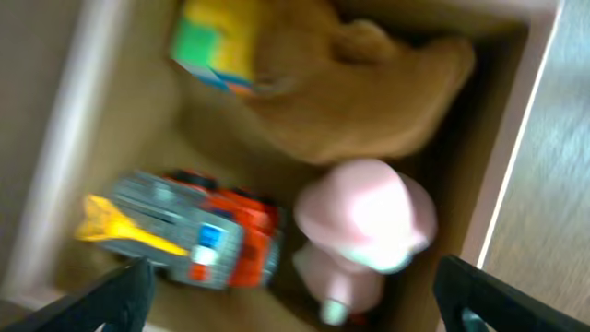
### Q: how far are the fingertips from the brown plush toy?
9.4 cm

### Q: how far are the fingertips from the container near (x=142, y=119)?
14.6 cm

